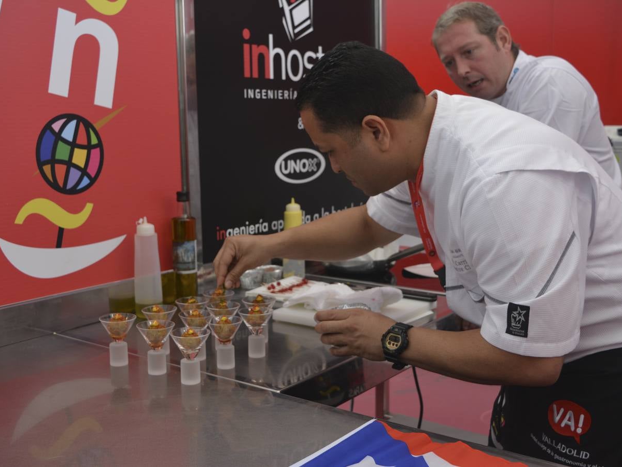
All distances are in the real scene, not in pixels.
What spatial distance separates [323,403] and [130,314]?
56cm

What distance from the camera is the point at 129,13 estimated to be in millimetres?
1987

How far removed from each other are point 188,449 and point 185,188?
45.8 inches

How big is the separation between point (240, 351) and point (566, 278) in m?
0.85

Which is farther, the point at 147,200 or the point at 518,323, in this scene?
the point at 147,200

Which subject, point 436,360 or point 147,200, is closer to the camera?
point 436,360

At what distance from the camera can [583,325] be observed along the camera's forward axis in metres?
1.40

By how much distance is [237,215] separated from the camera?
7.89ft

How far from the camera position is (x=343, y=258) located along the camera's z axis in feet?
6.83

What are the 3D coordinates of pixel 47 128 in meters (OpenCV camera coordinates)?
(-0.70, -0.28, 1.80)

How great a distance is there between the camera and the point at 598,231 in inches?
54.0

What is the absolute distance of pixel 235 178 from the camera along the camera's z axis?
2.38 m

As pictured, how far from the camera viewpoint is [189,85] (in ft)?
7.15

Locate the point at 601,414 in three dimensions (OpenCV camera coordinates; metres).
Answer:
(0.62, 0.39, 1.44)

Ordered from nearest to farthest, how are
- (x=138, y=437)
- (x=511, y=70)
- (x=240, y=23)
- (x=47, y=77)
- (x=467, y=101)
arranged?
(x=138, y=437)
(x=467, y=101)
(x=47, y=77)
(x=240, y=23)
(x=511, y=70)

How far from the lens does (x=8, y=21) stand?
1.69m

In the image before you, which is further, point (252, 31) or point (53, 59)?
point (252, 31)

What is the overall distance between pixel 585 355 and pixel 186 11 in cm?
156

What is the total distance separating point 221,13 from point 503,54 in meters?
1.34

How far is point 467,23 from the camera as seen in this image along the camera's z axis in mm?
2894

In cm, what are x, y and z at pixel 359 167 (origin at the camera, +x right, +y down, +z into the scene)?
(11, -14, 147)

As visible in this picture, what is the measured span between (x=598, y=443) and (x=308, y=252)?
0.95 metres

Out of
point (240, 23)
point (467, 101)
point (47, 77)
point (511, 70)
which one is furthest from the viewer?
point (511, 70)
